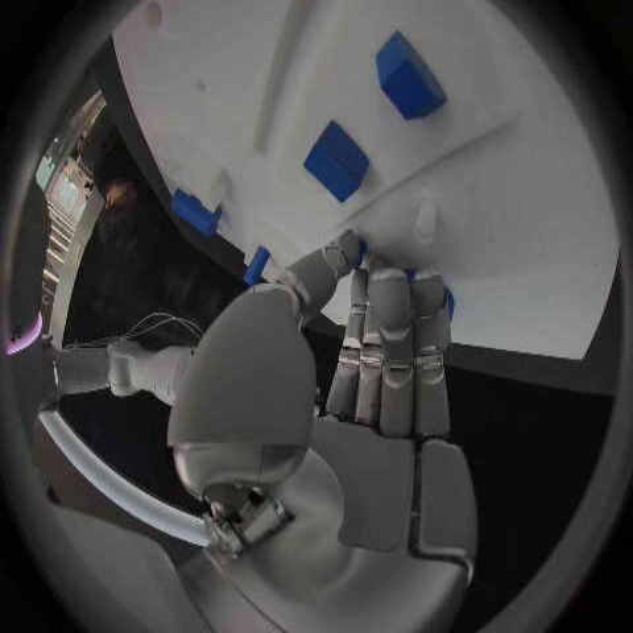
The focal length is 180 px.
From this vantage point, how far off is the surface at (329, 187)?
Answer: Somewhere near 0.065m.
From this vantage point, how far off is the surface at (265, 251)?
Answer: Somewhere near 0.183m.
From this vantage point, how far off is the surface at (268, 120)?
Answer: Somewhere near 0.068m.
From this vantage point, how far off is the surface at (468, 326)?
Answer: Somewhere near 0.121m.
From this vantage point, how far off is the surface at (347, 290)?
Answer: Somewhere near 0.200m.
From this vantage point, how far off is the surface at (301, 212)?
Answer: Somewhere near 0.123m.
